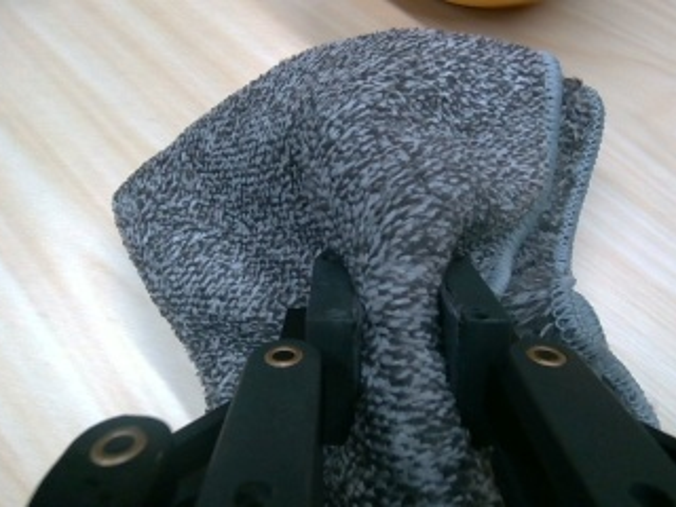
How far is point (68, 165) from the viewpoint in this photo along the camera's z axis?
0.559ft

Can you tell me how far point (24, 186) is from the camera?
0.17m

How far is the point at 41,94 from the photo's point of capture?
0.18 meters

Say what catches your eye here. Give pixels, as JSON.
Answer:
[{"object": "grey cloth", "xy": [398, 167]}]

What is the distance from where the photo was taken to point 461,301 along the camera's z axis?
0.08m

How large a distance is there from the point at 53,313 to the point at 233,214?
77 mm

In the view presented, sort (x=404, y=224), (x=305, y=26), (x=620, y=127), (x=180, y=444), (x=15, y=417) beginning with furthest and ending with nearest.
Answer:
(x=305, y=26) > (x=620, y=127) > (x=15, y=417) > (x=404, y=224) > (x=180, y=444)

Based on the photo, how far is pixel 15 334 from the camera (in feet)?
0.48

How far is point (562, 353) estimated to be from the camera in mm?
70

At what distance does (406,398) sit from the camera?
0.252 ft

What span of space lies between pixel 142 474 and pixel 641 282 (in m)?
0.15

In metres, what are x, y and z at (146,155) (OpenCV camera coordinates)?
(-0.071, -0.036, 0.171)

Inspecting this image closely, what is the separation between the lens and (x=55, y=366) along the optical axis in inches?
5.63

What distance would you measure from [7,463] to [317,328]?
119 millimetres

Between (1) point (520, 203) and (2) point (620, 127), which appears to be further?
(2) point (620, 127)

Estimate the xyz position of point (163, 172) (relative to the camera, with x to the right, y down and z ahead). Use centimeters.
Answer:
(-5.0, -2.3, 13.2)

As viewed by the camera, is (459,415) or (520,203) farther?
(520,203)
